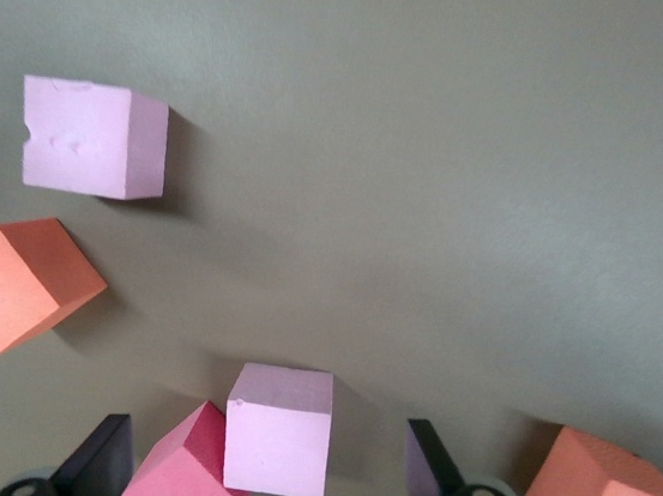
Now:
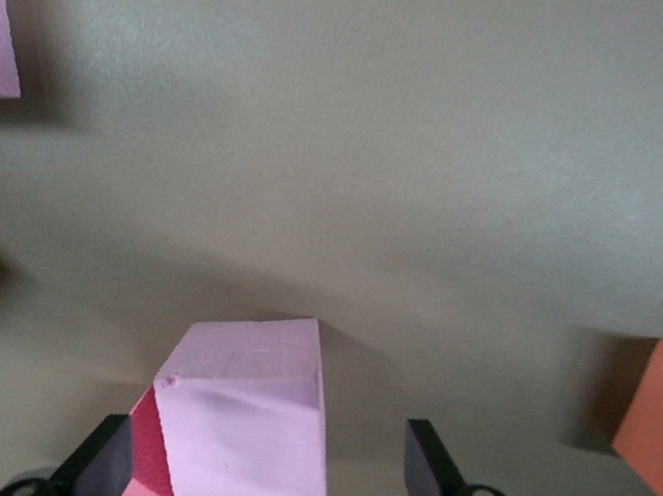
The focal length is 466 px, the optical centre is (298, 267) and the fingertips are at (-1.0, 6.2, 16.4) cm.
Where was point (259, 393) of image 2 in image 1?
[292, 419]
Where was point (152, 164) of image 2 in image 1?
[242, 249]
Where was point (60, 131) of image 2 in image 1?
[183, 220]
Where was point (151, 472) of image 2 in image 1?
[210, 461]
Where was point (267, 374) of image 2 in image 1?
[300, 408]
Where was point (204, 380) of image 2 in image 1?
[259, 405]
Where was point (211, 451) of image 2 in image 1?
[254, 452]
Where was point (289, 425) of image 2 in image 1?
[307, 443]
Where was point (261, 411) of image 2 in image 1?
[291, 431]
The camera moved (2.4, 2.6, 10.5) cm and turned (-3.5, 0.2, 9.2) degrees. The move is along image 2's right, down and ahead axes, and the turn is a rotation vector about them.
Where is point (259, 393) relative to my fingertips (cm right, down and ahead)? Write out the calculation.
In image 1: (292, 419)
Lens distortion: small
With the camera's turn undone = (292, 419) rotated by (3.5, -0.2, -9.2) degrees = (312, 387)
Parallax in x = 312 - 259 = 53 px
Pixels from centre = 312 - 298 = 14 px
Depth = (focal length × move right - pixels from centre × move ahead) / parallax = (466 × 2.4 - 14 × 10.5) / 53 = (1118.4 - 147) / 53 = 971.4 / 53 = 18.3 cm
Right of the camera = (x - centre x) × depth / focal length = (259 - 298) × 18.3 / 466 = -1.5 cm
Down from the camera = (y - centre y) × depth / focal length = (393 - 267) × 18.3 / 466 = 4.9 cm
Offset = (right, down, depth) - fingertips = (-1.5, 4.9, 18.3) - (-1.0, 6.2, 16.4) = (-0.5, -1.3, 1.9) cm
Between the fingers? no
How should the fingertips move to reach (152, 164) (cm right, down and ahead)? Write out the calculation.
In image 1: (242, 249)
Lens distortion: small
With the camera's turn undone = (242, 249) rotated by (3.5, -0.2, -9.2) degrees = (236, 230)
Parallax in x = 236 - 152 = 84 px
Pixels from centre = 236 - 298 = -62 px
Depth = (focal length × move right - pixels from centre × move ahead) / parallax = (466 × 2.4 - (-62) × 10.5) / 84 = (1118.4 - (-651)) / 84 = 1769.4 / 84 = 21.1 cm
Right of the camera = (x - centre x) × depth / focal length = (152 - 298) × 21.1 / 466 = -6.6 cm
Down from the camera = (y - centre y) × depth / focal length = (164 - 267) × 21.1 / 466 = -4.7 cm
Offset = (right, down, depth) - fingertips = (-6.6, -4.7, 21.1) - (-1.0, 6.2, 16.4) = (-5.6, -10.9, 4.7) cm
Between the fingers? no
